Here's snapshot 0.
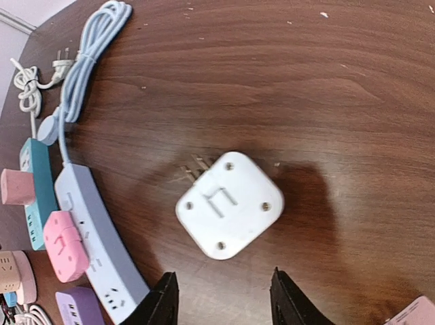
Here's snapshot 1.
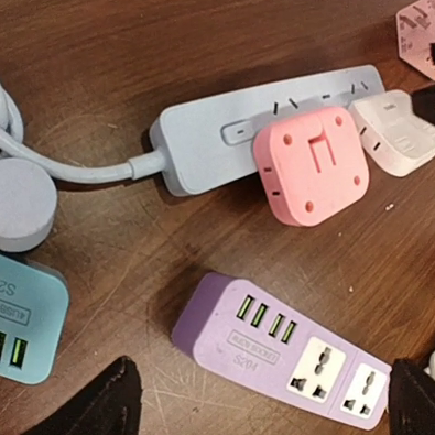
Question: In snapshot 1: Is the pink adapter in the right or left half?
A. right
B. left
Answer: A. right

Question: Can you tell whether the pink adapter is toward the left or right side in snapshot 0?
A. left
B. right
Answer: A. left

